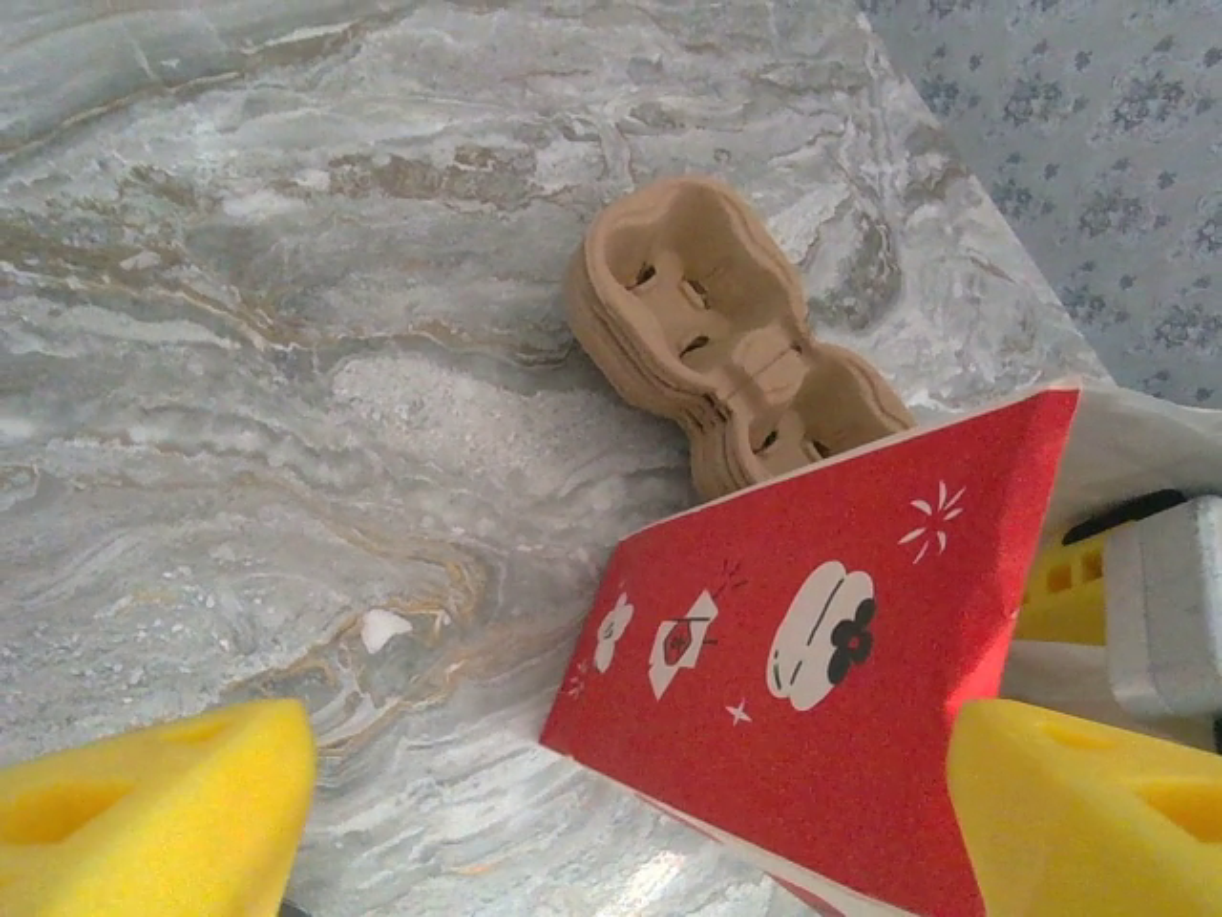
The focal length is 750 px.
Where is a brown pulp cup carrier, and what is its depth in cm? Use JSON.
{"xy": [684, 300], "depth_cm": 40.7}
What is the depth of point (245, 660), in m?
0.316
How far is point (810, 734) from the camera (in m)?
0.171
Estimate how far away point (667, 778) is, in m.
0.223
